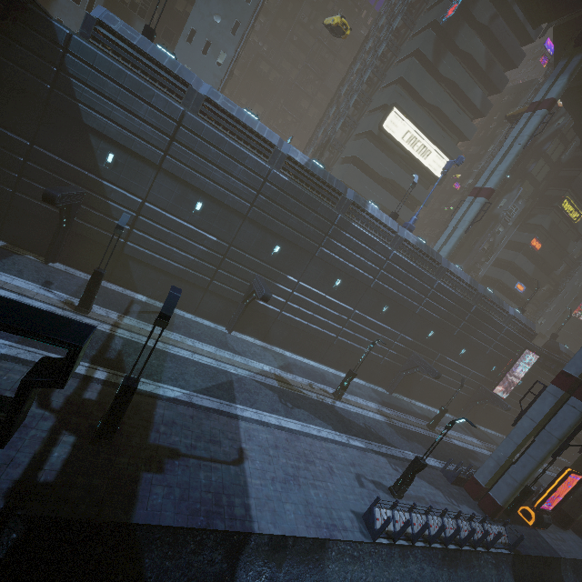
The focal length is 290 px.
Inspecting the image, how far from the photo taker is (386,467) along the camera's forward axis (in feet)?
56.5

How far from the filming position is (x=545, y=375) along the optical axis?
36.9 metres

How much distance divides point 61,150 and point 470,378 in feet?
136

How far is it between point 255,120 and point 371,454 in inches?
882

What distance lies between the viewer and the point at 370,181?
33.8 m

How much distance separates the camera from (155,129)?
56.6 ft

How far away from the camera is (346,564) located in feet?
36.4

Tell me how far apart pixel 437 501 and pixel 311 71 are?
6202cm

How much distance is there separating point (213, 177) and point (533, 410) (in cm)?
2528

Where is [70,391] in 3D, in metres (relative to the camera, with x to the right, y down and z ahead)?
(-8.11, 3.69, 10.70)

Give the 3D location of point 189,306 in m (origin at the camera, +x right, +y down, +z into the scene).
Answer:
(-7.51, 1.11, 21.56)

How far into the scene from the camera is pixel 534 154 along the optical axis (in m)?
39.3

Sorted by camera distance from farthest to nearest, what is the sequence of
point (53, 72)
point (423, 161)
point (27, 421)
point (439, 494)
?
point (423, 161), point (439, 494), point (53, 72), point (27, 421)

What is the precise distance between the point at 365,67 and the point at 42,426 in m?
44.4

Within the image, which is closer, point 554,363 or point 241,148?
point 241,148

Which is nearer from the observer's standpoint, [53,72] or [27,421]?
[27,421]

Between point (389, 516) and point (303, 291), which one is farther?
point (303, 291)

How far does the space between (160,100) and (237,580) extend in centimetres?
2206

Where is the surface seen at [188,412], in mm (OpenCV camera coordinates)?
(-4521, 5365, 12859)

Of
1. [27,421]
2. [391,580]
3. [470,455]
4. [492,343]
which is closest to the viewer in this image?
[27,421]

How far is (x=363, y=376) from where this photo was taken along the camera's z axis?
94.4 ft

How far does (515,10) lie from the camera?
103 feet

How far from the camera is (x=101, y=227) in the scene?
713 inches
